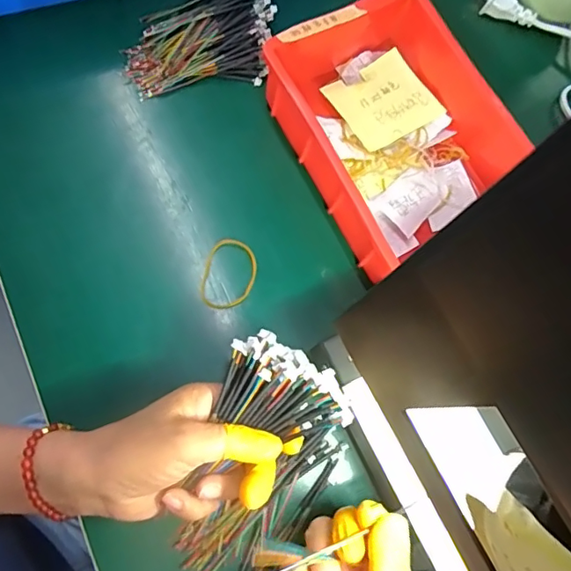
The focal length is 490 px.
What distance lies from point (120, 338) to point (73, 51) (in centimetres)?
25.7

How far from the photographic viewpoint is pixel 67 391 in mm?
331

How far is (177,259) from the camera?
370 millimetres

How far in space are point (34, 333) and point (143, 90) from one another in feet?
0.717

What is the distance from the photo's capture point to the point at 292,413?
28.7cm

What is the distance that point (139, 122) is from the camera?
1.300ft

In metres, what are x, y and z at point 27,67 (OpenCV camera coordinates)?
(-0.221, -0.187, 0.397)

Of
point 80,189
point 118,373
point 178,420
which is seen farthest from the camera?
point 80,189

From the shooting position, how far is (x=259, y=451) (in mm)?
274

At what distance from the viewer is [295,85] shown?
0.383 metres

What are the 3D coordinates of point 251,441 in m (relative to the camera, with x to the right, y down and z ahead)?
(-0.020, 0.085, 0.274)

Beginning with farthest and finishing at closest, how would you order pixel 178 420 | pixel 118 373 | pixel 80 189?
pixel 80 189 > pixel 118 373 > pixel 178 420

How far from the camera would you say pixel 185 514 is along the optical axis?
280 millimetres

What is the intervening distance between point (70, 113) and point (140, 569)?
1.414 ft

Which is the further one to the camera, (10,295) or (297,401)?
(10,295)

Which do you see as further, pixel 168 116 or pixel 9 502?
pixel 168 116

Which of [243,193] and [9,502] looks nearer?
[9,502]

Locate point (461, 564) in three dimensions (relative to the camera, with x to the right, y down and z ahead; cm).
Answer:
(9.2, 14.9, 28.0)

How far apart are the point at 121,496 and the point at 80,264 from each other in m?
0.179

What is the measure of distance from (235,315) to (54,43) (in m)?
0.288

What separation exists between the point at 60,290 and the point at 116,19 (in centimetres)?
24.8

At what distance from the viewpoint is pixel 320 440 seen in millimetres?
328

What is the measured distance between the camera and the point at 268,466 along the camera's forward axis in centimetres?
27.9
